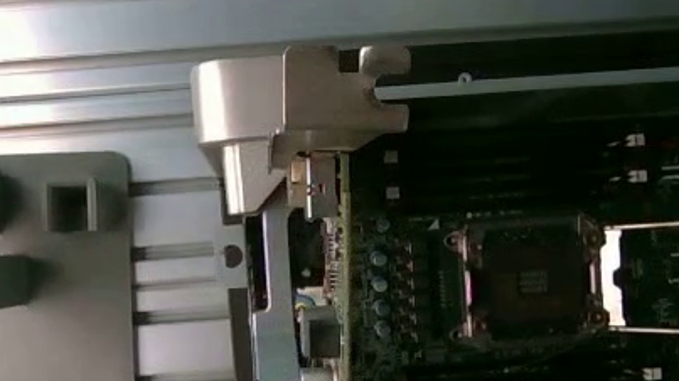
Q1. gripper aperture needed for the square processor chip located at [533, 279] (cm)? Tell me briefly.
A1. Around 8.0 cm across.

